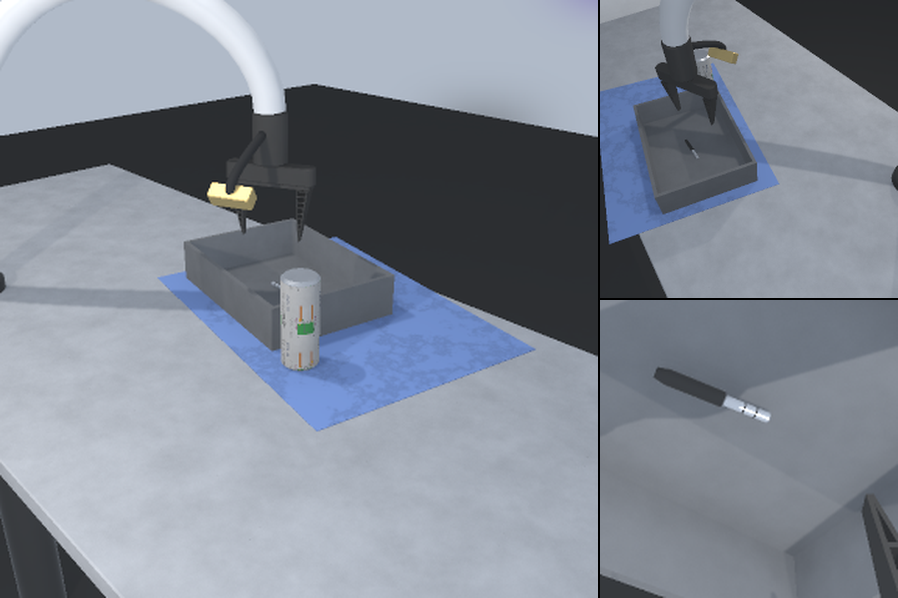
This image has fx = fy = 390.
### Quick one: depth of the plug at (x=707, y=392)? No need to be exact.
around 22 centimeters

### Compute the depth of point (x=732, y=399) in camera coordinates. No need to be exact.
around 22 centimeters

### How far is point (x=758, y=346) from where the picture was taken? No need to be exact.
around 21 centimeters

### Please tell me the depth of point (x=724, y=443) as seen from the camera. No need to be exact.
around 25 centimeters

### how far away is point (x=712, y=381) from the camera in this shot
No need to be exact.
around 22 centimeters

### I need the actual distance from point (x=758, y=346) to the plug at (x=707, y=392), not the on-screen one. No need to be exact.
around 4 centimeters

